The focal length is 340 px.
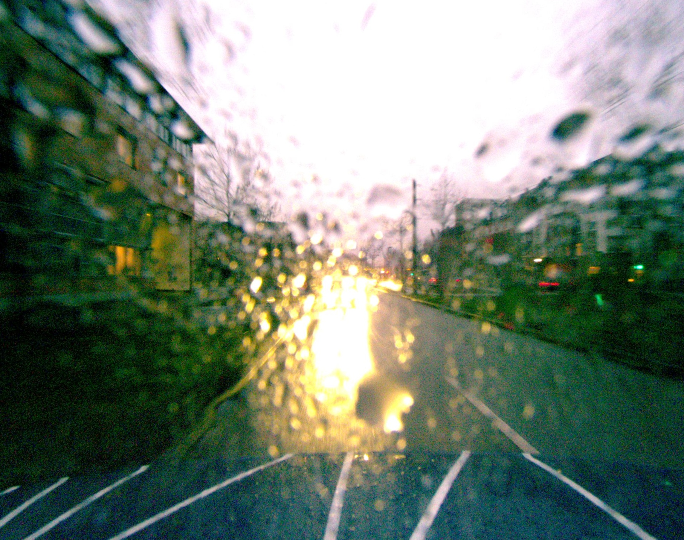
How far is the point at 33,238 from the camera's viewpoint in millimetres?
14358

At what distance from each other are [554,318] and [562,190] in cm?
5856

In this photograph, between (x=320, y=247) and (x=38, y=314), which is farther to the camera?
(x=320, y=247)

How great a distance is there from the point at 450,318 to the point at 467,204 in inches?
339

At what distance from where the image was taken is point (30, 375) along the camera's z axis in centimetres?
549

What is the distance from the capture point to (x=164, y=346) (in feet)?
25.4

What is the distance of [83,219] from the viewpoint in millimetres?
17317

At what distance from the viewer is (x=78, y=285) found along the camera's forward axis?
1668 cm

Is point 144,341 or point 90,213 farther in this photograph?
point 90,213

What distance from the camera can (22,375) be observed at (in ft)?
17.9

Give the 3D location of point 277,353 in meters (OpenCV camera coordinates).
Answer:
(-1.46, 1.90, 7.80)

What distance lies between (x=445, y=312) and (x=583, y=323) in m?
5.14

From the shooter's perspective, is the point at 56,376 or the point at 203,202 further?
the point at 203,202

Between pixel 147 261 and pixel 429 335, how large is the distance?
20195 millimetres

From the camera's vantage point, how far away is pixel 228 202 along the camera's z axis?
63.0ft

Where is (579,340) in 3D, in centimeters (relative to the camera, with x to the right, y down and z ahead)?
(525, 156, 737)

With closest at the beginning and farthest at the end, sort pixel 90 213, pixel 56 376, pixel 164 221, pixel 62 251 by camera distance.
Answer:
1. pixel 56 376
2. pixel 62 251
3. pixel 90 213
4. pixel 164 221

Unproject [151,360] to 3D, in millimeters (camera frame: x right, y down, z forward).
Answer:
(-3675, 1749, 6697)

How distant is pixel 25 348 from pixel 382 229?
2634cm

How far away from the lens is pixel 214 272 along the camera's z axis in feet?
179

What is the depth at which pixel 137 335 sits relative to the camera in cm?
955

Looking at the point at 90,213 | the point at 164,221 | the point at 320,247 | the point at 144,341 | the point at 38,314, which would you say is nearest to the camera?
the point at 144,341

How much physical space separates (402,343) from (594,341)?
4060 mm
